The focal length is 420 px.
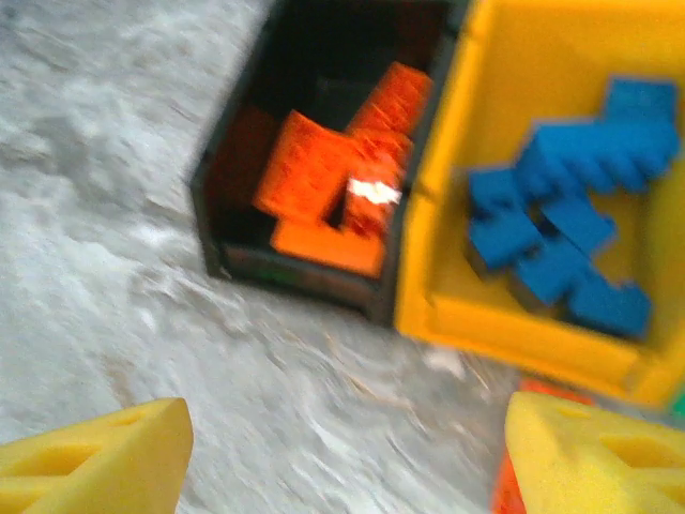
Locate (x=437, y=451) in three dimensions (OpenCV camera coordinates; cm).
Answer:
(4.9, 10.3, 22.1)

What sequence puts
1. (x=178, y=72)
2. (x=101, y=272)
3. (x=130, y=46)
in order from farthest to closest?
(x=130, y=46) > (x=178, y=72) > (x=101, y=272)

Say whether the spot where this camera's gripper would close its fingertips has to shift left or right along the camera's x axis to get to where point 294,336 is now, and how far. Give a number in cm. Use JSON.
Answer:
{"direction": "left", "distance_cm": 3.2}

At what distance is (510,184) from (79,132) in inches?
14.25

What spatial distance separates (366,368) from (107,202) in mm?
247

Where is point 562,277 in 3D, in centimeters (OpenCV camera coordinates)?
(10.5, 1.0, 20.0)

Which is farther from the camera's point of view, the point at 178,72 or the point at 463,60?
the point at 178,72

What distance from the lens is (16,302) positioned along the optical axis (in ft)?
1.057

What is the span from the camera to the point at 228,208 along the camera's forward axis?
0.801ft

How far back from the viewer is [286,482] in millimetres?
234

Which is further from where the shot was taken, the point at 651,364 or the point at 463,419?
the point at 463,419

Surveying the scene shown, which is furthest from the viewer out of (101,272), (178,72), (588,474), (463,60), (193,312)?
(178,72)

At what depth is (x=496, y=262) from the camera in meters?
0.212

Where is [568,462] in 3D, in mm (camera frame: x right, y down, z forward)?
(38, 34, 69)

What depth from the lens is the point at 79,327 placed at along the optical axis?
30.1 cm

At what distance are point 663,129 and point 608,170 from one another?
0.095 feet

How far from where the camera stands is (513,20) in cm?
21.5

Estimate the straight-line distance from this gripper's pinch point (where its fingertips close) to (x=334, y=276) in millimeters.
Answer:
128

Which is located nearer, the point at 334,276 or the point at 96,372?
the point at 334,276

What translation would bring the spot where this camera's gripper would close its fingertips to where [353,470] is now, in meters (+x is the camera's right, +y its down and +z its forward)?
(0.004, 0.081, 0.134)

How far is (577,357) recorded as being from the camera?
183 mm

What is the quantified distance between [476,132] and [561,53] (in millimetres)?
59

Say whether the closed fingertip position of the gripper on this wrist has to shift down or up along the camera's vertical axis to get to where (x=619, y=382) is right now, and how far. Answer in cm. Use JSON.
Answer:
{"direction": "down", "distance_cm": 1.9}

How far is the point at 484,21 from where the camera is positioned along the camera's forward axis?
20.5 cm

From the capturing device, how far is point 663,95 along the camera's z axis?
0.216 metres

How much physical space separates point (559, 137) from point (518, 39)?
7.1cm

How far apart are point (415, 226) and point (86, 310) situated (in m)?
0.258
